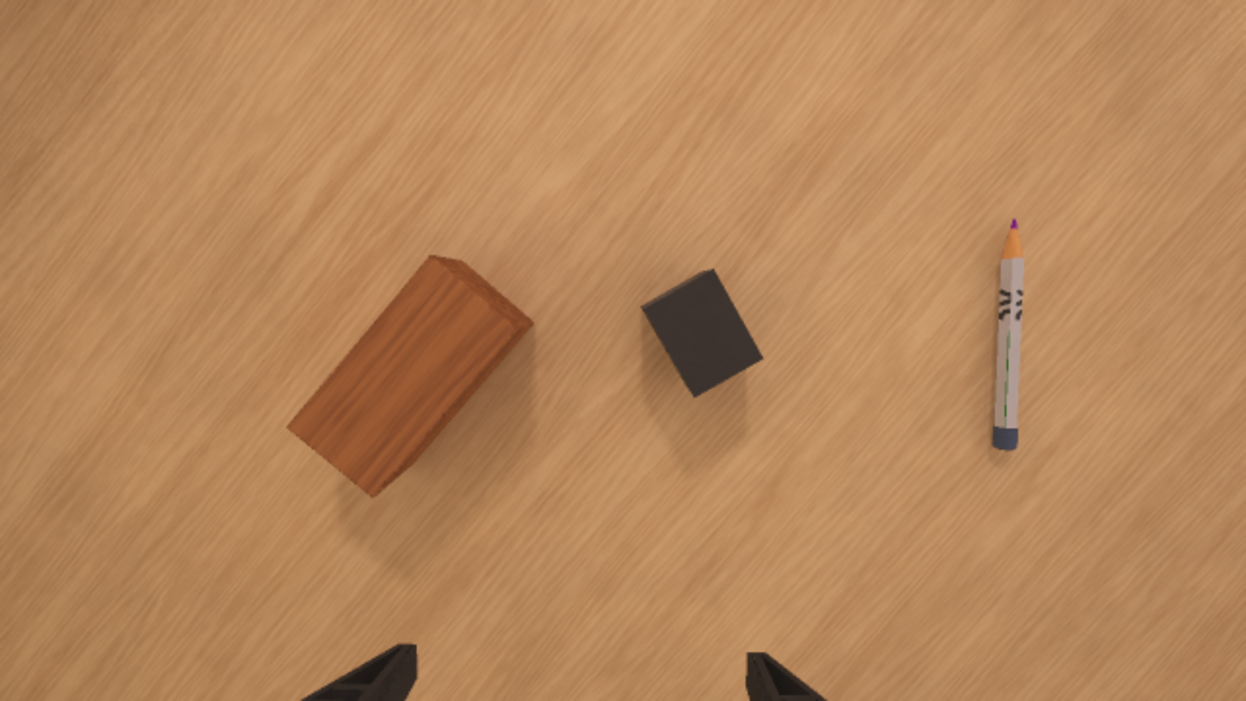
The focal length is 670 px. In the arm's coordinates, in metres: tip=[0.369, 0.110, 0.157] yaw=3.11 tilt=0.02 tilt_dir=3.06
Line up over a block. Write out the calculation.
Block: at (701, 332)
Spot straight below the gripper: (600, 472)
Offset right in the image ≈ 0.042 m
Offset up in the image ≈ 0.071 m
Image right, in the arm's axes = (cos(yaw), sin(yaw)) = (cos(3.11), sin(3.11)) = (-1.000, 0.032)
Image up, in the arm's axes = (-sin(yaw), cos(yaw)) = (-0.032, -1.000)
Move = offset right × image right + offset up × image up = 0.042 × (-1.000, 0.032) + 0.071 × (-0.032, -1.000) = (-0.044, -0.070) m
New position = tip + move = (0.369, 0.110) + (-0.044, -0.070) = (0.325, 0.040) m
Distance to move = √((-0.044)² + (-0.070)²) = 0.083 m
Lined up to begin with (within 0.02 m)? 0.083 ≥ 0.02, so no
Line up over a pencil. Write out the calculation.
Pencil: at (1009, 343)
Spot straight below the gripper: (600, 472)
Offset right in the image ≈ 0.188 m
Offset up in the image ≈ 0.067 m
Image right, in the arm's axes = (cos(yaw), sin(yaw)) = (cos(3.11), sin(3.11)) = (-1.000, 0.032)
Image up, in the arm's axes = (-sin(yaw), cos(yaw)) = (-0.032, -1.000)
Move = offset right × image right + offset up × image up = 0.188 × (-1.000, 0.032) + 0.067 × (-0.032, -1.000) = (-0.190, -0.061) m
New position = tip + move = (0.369, 0.110) + (-0.190, -0.061) = (0.179, 0.049) m
Distance to move = √((-0.190)² + (-0.061)²) = 0.200 m
Lined up to begin with (within 0.02 m)? 0.200 ≥ 0.02, so no
